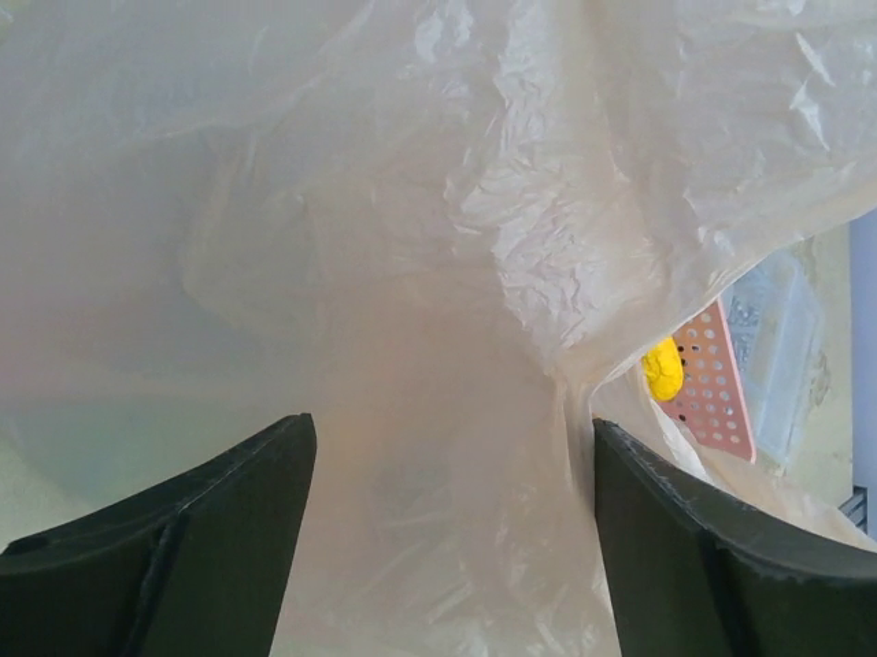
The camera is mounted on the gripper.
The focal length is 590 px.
Q1. so is the yellow fruit at (x=662, y=367) left of the tool tip or what
(yes/no)
A1. no

Q2. What's the approach distance from the fingertips to the yellow fruit at (x=662, y=367)? No need to be exact.
A2. 220 mm

